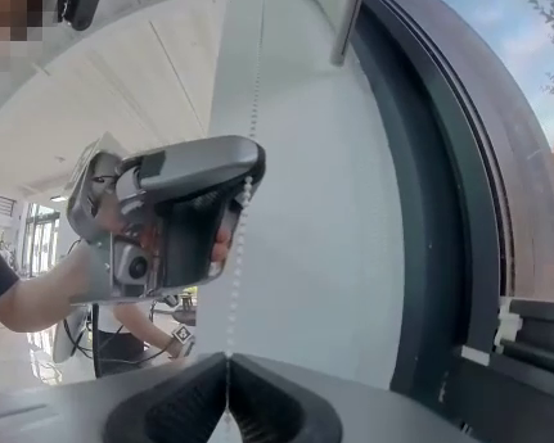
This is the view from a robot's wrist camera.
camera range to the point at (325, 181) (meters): 0.222
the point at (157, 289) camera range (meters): 0.135
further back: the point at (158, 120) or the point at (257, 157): point at (158, 120)
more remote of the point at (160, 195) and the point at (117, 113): point at (117, 113)
